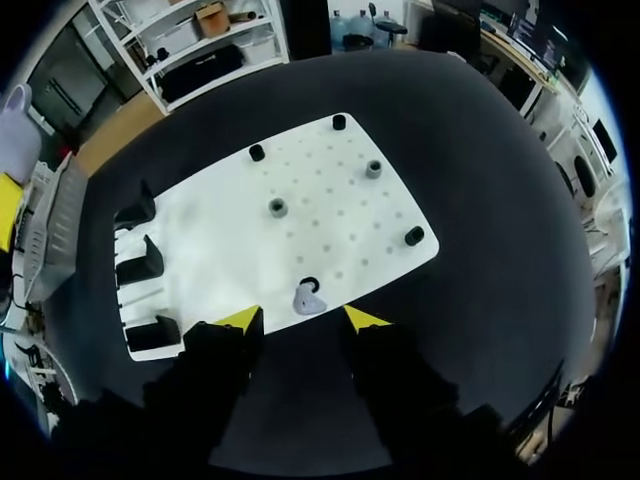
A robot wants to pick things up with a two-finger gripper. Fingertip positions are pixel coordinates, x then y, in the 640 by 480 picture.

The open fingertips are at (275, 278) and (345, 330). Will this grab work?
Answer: Yes

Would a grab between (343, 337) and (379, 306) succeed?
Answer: No

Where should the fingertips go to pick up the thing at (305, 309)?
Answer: [[292, 315], [329, 288]]

